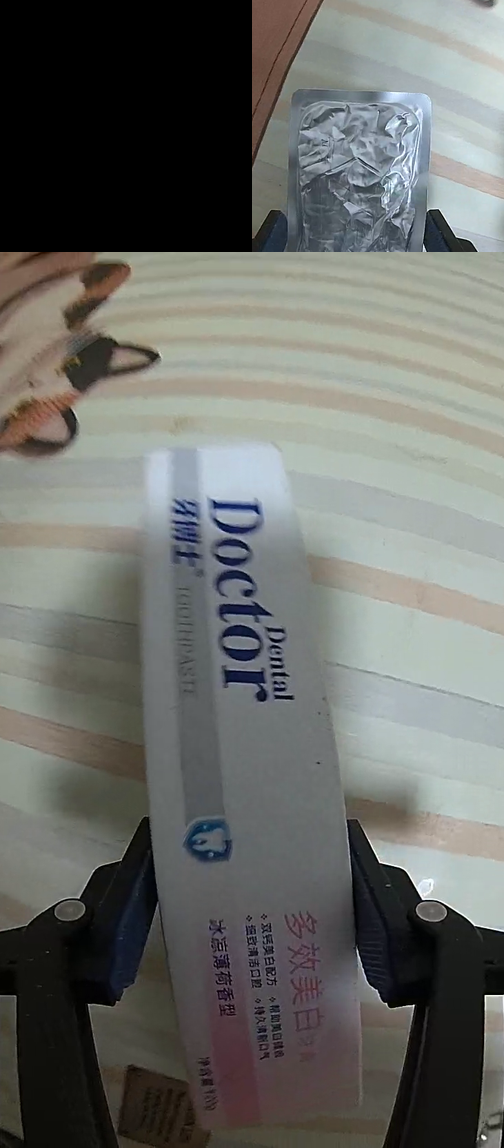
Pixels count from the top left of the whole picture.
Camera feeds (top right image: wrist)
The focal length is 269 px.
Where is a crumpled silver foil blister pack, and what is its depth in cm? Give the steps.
Pixel: (358, 200)
Edges: (287, 204), (426, 211)
Size in pixels = sqrt((426 - 287)**2 + (211 - 204)**2) = 139 px
Physical size ~ 7.1 cm
Distance from the camera = focal length * physical size / size in pixels = 269 * 7.1 / 139 = 13.7 cm
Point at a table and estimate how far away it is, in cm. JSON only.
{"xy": [483, 91], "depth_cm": 19.7}
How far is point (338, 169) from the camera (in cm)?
13.0
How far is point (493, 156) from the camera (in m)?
0.19
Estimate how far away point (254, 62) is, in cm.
19.4
